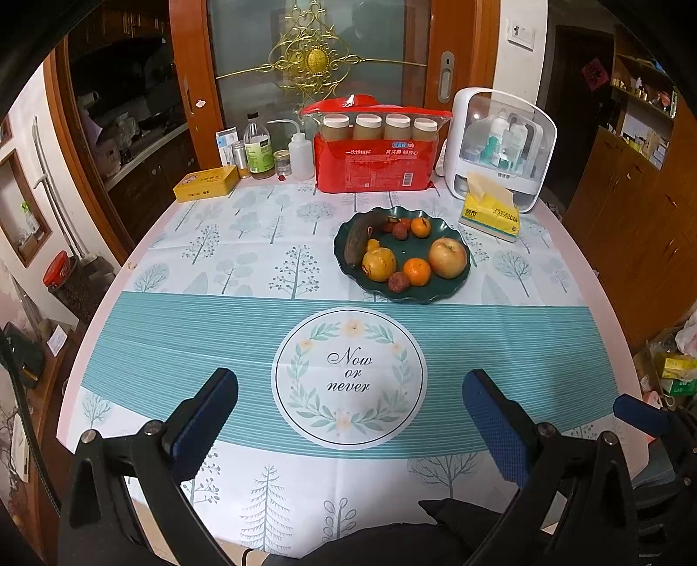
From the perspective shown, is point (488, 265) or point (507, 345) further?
point (488, 265)

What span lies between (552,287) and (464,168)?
330 mm

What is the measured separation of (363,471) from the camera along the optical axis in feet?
0.851

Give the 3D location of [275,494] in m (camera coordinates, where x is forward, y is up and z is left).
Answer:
(0.238, -0.230, 0.082)

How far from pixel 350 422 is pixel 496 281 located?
353 mm

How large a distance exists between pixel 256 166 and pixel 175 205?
27.0 cm

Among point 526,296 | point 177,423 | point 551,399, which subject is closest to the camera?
point 177,423

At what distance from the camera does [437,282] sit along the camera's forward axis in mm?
428

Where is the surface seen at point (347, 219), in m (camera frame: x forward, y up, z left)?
(0.551, 0.161, -0.002)

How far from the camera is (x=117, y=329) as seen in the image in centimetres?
37.2

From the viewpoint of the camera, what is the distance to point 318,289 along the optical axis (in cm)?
43.0

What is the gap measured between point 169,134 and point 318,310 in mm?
1887

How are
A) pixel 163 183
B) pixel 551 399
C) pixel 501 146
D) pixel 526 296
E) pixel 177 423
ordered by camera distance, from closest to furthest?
pixel 177 423, pixel 551 399, pixel 526 296, pixel 501 146, pixel 163 183

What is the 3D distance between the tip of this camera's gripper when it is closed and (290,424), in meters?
0.217

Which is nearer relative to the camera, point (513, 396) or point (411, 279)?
point (513, 396)

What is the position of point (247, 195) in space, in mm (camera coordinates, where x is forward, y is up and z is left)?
(637, 264, 262)

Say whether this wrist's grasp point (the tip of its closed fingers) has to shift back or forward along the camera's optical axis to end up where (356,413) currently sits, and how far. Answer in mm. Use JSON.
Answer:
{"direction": "forward", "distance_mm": 175}

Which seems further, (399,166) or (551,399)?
(399,166)

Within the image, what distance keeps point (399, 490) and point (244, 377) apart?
24.6cm

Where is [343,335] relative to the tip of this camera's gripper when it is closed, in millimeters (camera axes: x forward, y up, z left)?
(246, -22, 5)

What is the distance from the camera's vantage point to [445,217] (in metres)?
0.558

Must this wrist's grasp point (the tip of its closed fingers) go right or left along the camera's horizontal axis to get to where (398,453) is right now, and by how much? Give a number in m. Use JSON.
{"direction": "right", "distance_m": 0.061}

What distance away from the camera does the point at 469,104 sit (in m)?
0.433

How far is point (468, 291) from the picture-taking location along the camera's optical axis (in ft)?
1.390

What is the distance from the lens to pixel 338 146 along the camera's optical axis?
506 millimetres

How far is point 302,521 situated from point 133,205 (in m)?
1.654

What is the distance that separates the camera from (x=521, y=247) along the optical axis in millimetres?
499
